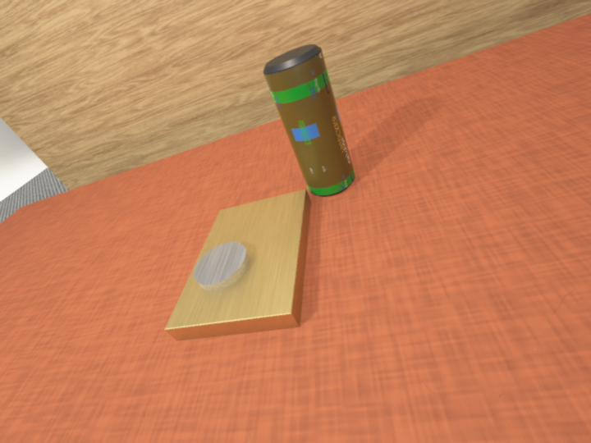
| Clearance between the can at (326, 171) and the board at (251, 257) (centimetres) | 0.7 |
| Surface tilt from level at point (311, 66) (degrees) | 90 |
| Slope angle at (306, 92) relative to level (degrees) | 90 |
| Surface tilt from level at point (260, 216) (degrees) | 0 |
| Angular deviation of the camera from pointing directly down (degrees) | 55 |
